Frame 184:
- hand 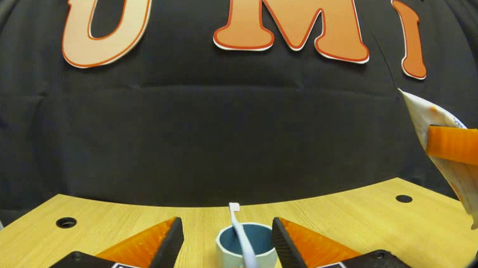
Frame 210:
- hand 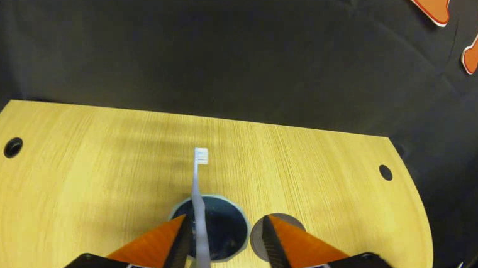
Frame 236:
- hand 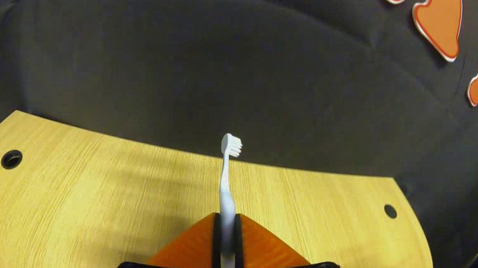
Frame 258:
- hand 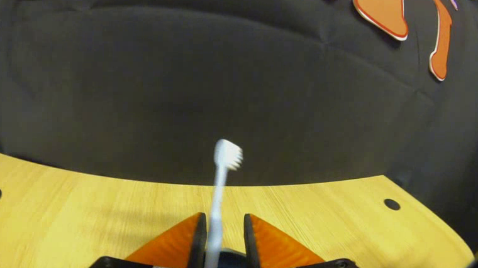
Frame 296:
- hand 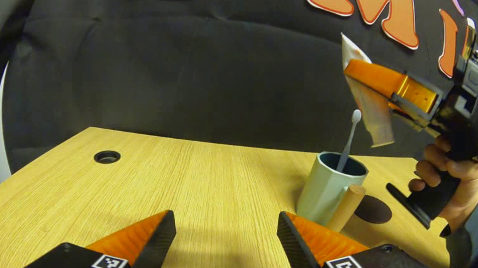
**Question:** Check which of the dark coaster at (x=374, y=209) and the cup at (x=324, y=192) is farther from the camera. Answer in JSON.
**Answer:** {"result": "dark coaster"}

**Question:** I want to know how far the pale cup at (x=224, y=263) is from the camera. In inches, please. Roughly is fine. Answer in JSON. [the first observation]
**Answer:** {"result_in": 8}

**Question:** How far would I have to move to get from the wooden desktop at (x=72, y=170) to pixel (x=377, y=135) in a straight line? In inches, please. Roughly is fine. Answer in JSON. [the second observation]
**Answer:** {"result_in": 31}

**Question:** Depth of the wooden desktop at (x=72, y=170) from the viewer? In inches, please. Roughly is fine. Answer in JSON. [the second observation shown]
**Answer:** {"result_in": 10}

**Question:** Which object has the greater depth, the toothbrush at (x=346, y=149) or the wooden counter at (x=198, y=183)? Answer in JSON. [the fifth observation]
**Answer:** {"result": "wooden counter"}

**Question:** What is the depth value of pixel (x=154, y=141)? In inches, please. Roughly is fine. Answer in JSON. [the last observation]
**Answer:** {"result_in": 19}

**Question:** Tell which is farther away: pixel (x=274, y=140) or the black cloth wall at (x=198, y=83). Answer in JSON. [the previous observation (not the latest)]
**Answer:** {"result": "pixel (x=274, y=140)"}

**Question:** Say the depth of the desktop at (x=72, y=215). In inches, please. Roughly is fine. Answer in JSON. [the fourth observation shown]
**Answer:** {"result_in": 8}

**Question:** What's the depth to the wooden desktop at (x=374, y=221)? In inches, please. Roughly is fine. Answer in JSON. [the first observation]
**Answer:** {"result_in": 14}

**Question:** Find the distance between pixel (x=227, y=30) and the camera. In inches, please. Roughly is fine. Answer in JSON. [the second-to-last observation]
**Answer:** {"result_in": 10}

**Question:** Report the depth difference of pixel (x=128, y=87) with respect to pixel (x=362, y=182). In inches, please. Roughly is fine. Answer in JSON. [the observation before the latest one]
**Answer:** {"result_in": -9}

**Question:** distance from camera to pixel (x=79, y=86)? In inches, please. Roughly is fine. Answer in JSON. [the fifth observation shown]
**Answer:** {"result_in": 16}

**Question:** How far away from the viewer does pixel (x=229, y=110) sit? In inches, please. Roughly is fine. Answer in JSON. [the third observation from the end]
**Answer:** {"result_in": 13}

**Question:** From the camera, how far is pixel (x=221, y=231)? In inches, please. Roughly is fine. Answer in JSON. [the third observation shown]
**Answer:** {"result_in": 5}

